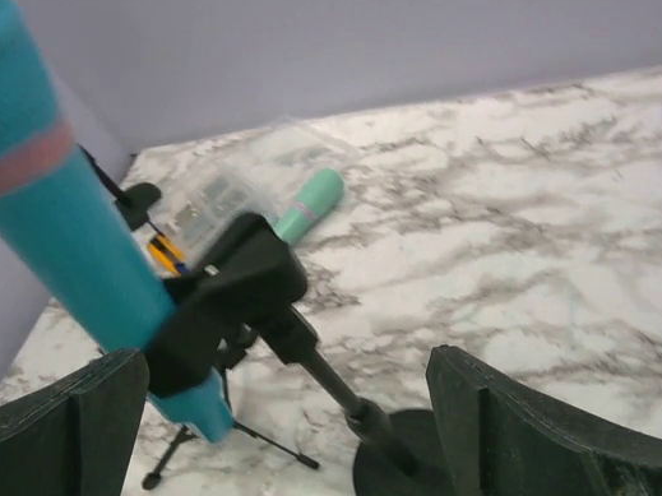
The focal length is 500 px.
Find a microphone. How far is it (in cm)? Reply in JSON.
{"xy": [319, 196], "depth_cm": 63.0}
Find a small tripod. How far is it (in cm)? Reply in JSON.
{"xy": [234, 352], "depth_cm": 34.3}
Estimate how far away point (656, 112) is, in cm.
53.3
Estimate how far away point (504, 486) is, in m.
0.095
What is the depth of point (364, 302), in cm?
55.5
